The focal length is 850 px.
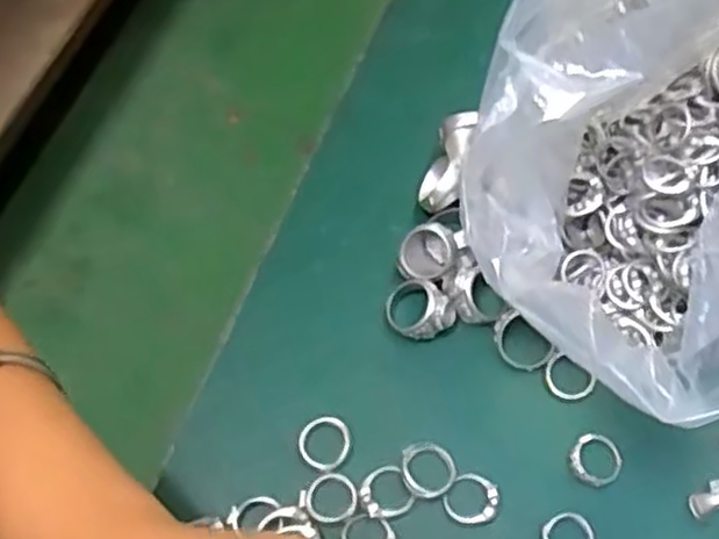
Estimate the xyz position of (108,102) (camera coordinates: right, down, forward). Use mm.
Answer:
(-357, -237, 1258)

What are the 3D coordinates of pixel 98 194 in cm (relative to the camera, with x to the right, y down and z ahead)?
(-36.6, -10.4, 123.2)

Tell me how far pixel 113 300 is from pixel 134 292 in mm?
30

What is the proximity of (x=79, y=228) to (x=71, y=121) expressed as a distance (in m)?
0.152

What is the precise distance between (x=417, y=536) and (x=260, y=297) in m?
0.127

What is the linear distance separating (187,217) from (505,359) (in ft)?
3.083

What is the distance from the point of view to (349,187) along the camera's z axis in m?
0.404

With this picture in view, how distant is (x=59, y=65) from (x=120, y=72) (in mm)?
171

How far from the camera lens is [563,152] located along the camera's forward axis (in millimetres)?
284

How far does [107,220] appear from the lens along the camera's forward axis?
4.019ft

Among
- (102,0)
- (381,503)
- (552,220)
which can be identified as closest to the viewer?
(552,220)

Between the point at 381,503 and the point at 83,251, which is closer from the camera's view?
the point at 381,503

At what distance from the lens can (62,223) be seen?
3.972ft

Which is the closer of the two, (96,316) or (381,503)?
(381,503)

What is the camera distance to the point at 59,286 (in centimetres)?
118.4

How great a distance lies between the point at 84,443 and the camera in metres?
0.296

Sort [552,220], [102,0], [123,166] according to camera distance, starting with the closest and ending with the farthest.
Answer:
[552,220], [102,0], [123,166]

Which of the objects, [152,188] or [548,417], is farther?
[152,188]

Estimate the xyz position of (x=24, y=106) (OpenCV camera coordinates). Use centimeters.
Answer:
(-40.3, -19.6, 107.0)

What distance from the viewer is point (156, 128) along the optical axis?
4.179 ft

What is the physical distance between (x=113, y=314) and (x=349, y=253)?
0.874m

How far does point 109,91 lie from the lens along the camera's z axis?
126.0 cm

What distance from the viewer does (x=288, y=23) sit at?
1.339 m
